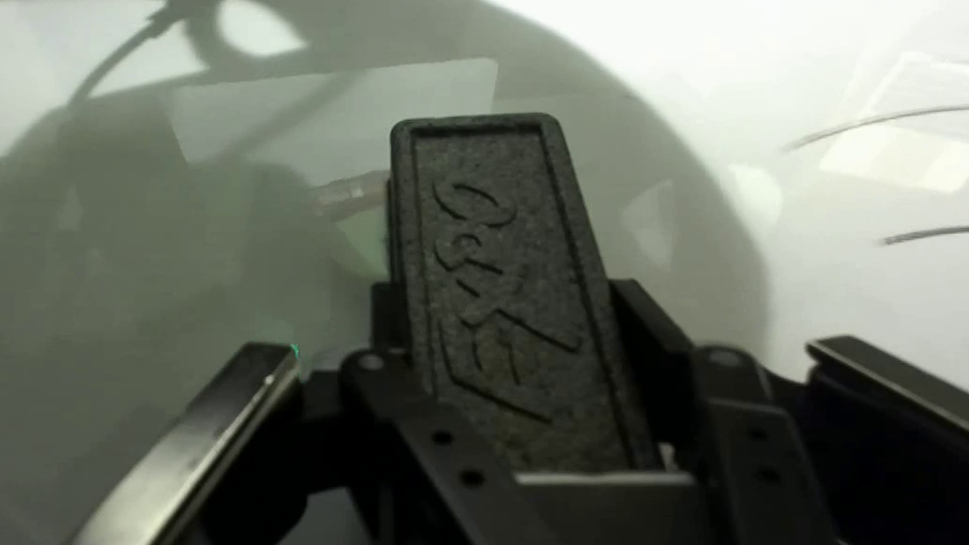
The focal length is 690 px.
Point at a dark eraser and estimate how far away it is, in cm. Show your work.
Location: (498, 226)
Opposite edges: (408, 327), (604, 273)
Size in pixels = √((604 − 408)² + (327 − 273)²) = 203 px
Physical size ≈ 4.7 cm
Depth = focal length × physical size / size in pixels = 690 × 4.7 / 203 = 16.0 cm
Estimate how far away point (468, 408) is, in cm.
13.9
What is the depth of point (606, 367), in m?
0.144
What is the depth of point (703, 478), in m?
0.098
